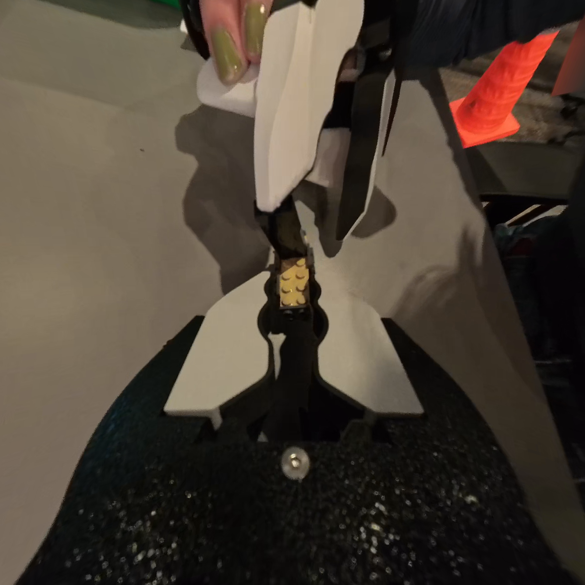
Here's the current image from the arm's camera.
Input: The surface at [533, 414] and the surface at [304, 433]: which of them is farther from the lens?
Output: The surface at [533, 414].
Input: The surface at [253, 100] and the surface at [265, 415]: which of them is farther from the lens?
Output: The surface at [265, 415].
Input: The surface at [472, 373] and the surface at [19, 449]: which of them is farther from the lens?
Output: The surface at [472, 373].
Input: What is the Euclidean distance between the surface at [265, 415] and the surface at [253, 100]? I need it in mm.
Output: 139 mm.
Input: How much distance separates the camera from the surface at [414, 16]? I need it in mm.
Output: 127 mm.
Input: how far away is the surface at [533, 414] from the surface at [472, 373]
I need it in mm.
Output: 44 mm.
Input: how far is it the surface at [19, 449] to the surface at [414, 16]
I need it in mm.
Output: 281 mm.
